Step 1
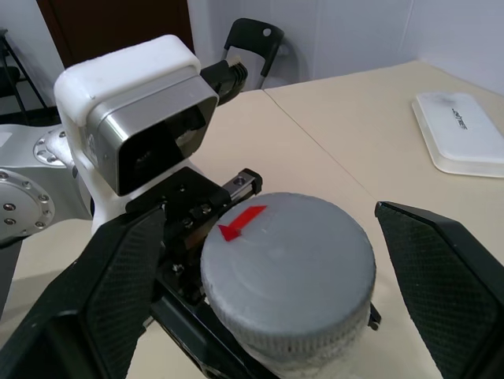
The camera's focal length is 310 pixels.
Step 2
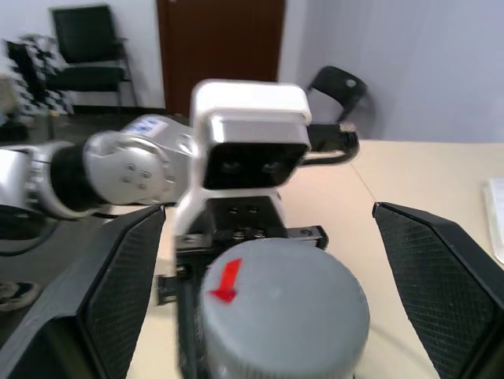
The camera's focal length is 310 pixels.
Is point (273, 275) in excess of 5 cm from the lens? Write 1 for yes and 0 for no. 1
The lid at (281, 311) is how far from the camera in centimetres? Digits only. 7.6
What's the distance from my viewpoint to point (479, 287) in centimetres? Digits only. 5.9
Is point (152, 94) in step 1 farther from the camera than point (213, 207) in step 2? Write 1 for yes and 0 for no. 0
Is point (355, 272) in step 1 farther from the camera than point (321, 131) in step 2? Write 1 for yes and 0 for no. 0
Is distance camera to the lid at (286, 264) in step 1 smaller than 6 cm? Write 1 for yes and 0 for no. 0
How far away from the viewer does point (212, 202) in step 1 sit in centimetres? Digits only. 13.8
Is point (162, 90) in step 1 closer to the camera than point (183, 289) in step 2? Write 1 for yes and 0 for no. 1
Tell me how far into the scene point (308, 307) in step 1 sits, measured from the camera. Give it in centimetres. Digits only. 7.3
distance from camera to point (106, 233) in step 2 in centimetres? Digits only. 7.4
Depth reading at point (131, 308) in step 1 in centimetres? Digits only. 7.2
